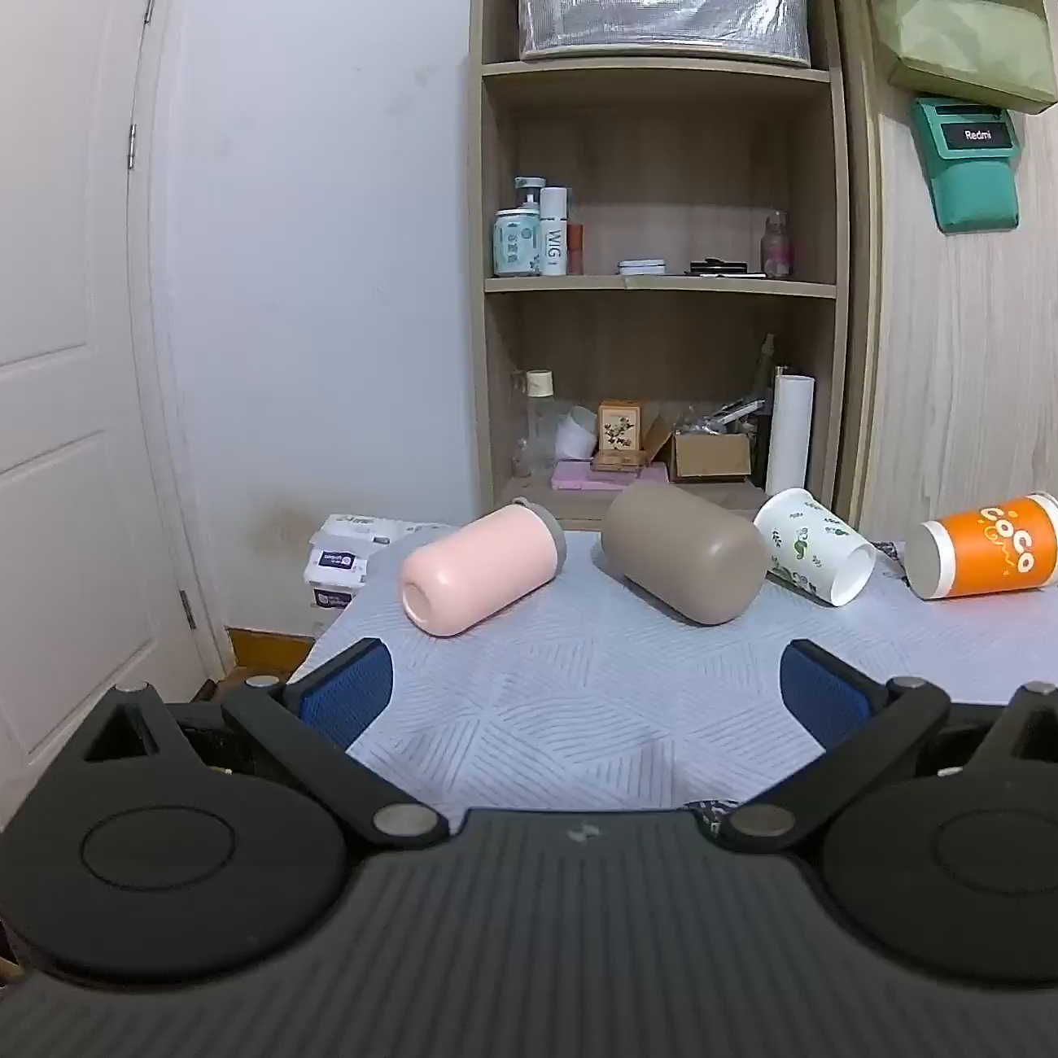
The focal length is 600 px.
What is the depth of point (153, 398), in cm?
109.6
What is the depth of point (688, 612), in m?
0.37
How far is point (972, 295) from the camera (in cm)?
60.7
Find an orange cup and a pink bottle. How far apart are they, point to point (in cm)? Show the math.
Orange cup: at (1012, 545), depth ≈ 37.0 cm
Pink bottle: at (501, 556), depth ≈ 38.2 cm
Difference across the image ≈ 37.7 cm
Depth difference = 38.2 - 37.0 = 1.2 cm
Distance = √(difference across the image² + depth difference²) = √(37.7² + 1.2²) = 37.7 cm
